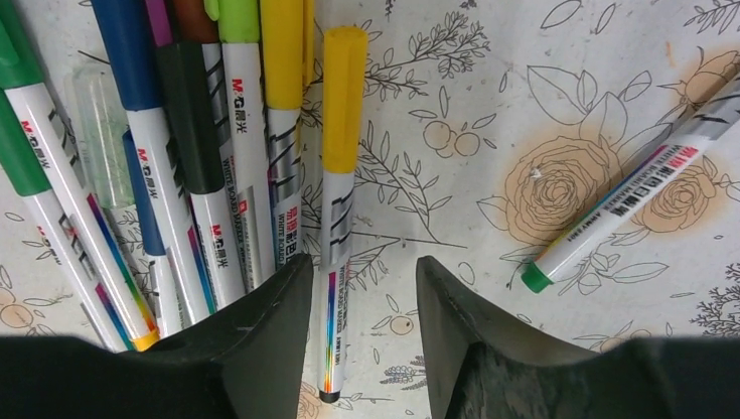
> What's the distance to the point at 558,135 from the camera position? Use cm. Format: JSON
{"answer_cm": 14.2}
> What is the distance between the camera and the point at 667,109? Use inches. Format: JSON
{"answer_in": 5.5}
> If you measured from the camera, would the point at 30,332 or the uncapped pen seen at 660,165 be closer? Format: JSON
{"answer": "uncapped pen seen at 660,165"}
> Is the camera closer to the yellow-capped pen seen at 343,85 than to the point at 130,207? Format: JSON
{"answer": true}
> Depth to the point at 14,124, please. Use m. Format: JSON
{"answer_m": 0.129}
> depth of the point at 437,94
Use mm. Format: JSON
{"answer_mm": 136}
